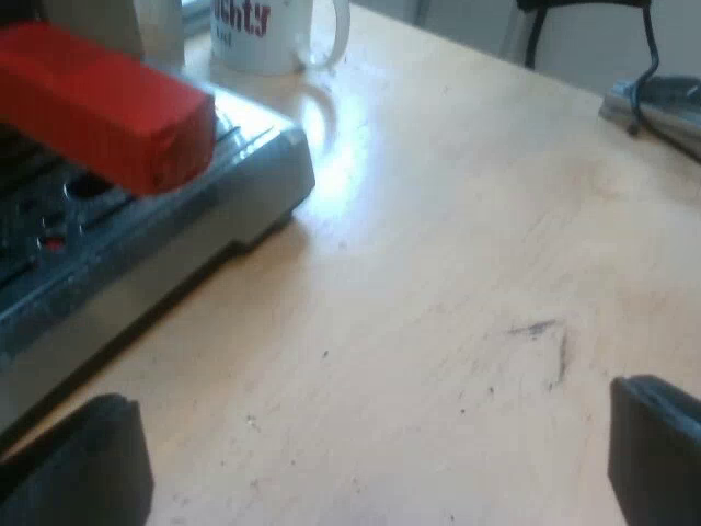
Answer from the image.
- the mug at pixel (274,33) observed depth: 0.516 m
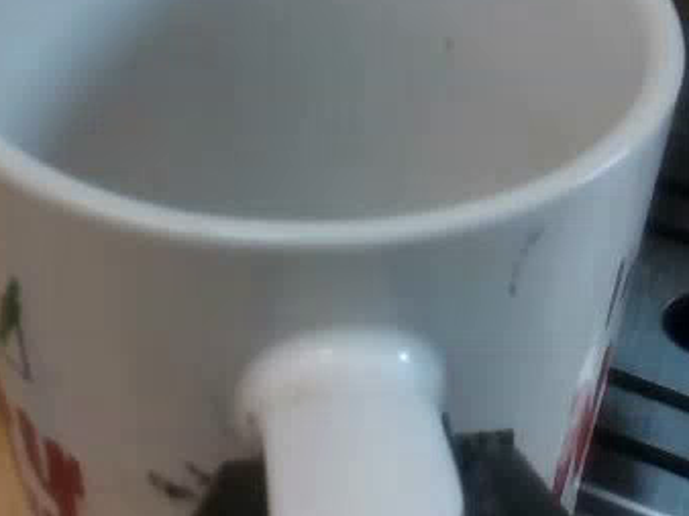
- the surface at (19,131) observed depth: 0.161 m
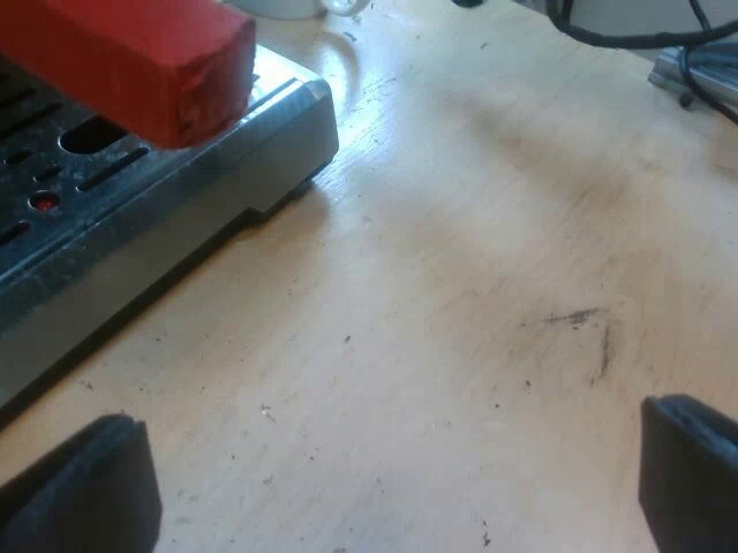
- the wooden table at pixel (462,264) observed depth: 0.364 m
